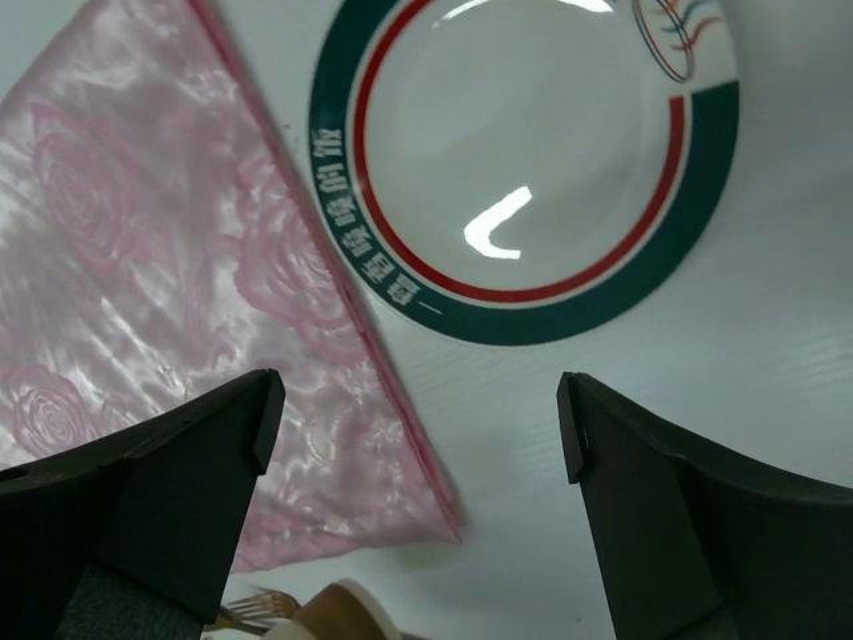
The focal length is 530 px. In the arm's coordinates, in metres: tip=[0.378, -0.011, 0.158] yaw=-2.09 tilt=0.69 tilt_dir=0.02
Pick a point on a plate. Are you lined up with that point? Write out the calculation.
Plate: at (523, 156)
Where the gripper would land if it went straight down: (531, 284)
Gap right in the image ≈ -0.007 m
Gap up in the image ≈ 0.061 m
Image right, in the arm's axes = (cos(yaw), sin(yaw)) = (cos(-2.09), sin(-2.09)) = (-0.496, -0.868)
Image up, in the arm's axes = (-sin(yaw), cos(yaw)) = (0.868, -0.496)
Move = gap right × image right + gap up × image up = -0.007 × (-0.496, -0.868) + 0.061 × (0.868, -0.496) = (0.056, -0.024) m
Target = tip + move = (0.378, -0.011) + (0.056, -0.024) = (0.434, -0.035) m
Distance to move = √(0.056² + (-0.024)²) = 0.061 m
Lined up (within 0.02 m)? 0.061 ≥ 0.02, so no
